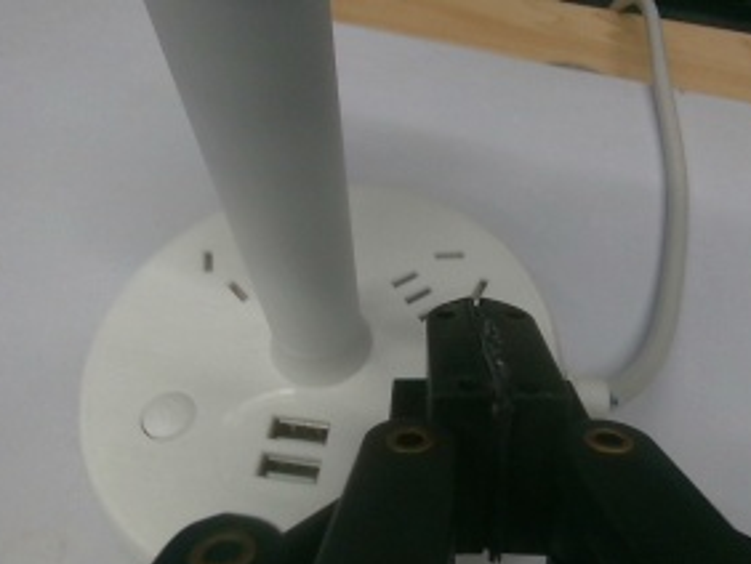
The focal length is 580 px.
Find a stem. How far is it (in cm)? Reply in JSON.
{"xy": [267, 174], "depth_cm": 8.8}
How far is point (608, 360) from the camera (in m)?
0.176
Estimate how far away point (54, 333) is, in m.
0.179
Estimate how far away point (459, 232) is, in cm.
16.5
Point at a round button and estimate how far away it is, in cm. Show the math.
Position in the image: (171, 416)
Endpoints: (148, 435), (186, 398)
Apparent span = √((186 - 148)² + (435 - 398)²) = 53 px
Real span ≈ 1.1 cm
Depth = focal length × real span / apparent span = 580 × 1.1 / 53 = 12.0 cm
